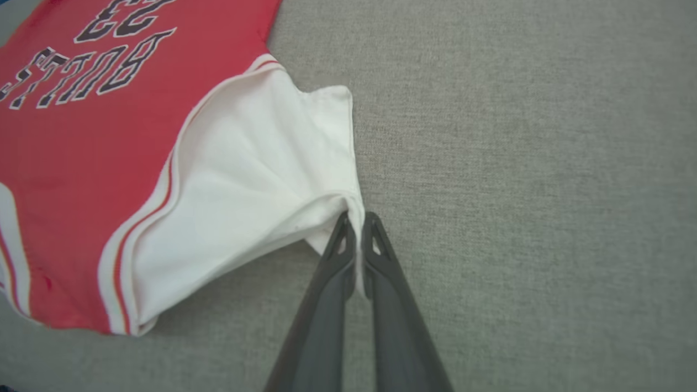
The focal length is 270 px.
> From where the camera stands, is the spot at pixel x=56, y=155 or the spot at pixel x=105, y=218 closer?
The spot at pixel x=105, y=218.
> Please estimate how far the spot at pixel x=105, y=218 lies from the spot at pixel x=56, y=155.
7.4 cm.
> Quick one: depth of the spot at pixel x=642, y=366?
10.4 cm.
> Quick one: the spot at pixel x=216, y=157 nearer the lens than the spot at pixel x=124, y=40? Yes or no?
Yes.
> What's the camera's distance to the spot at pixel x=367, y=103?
16.5 cm.
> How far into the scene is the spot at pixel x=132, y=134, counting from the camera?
16.7 cm.
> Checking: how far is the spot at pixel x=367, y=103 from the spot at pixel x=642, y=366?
17.9 cm.
